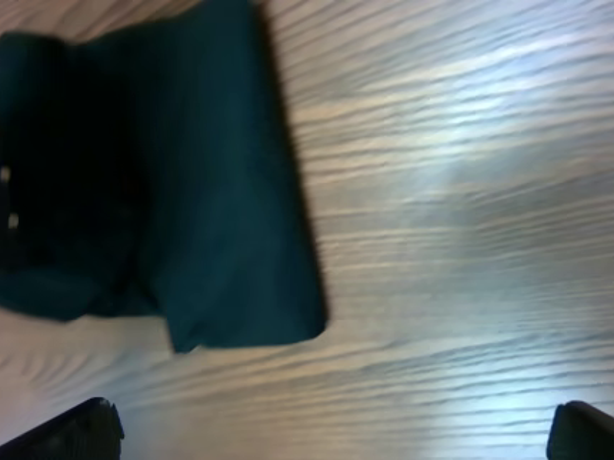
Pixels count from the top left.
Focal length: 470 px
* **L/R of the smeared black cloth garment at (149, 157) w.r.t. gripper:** left
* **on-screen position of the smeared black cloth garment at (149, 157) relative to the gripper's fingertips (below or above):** above
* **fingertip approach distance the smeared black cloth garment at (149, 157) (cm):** 26
